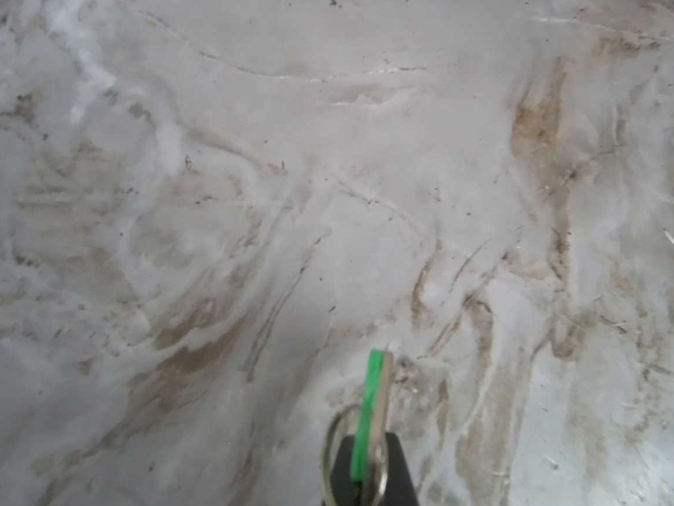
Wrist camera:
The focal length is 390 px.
In terms of distance from the camera, does the spot at <416, 189> exceed the spot at <288, 2>? Return a boolean.
False
Q: distance between the spot at <305, 288> and the spot at <299, 374>, in centimeters? A rough figure will do. Don't use digits.
Three centimetres
I want to know how far the spot at <299, 374> is from the camera. (Unit: centimeters) A rough figure will do. Don't use digits.
Fourteen centimetres
the depth at the spot at <568, 162>, in centimeters? A rough figure will do. Don't use digits.
Sixteen centimetres
